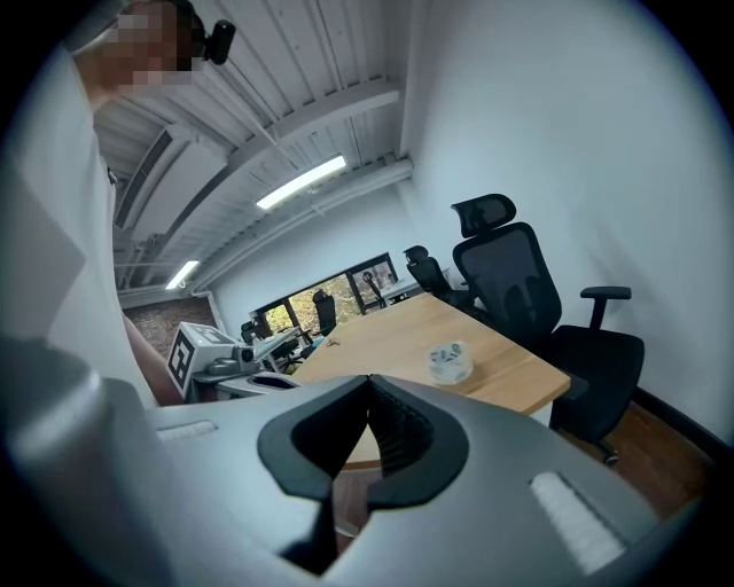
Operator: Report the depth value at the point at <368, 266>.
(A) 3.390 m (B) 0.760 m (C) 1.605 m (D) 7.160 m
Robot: A
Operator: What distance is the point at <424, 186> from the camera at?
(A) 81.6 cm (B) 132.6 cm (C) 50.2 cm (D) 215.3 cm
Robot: D
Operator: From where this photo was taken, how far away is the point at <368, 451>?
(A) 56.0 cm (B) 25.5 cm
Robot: B
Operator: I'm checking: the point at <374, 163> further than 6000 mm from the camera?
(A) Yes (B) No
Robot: B
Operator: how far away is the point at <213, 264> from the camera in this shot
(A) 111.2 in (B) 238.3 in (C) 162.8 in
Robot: A
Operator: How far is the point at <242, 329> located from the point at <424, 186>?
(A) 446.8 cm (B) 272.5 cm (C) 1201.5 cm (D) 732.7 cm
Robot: A
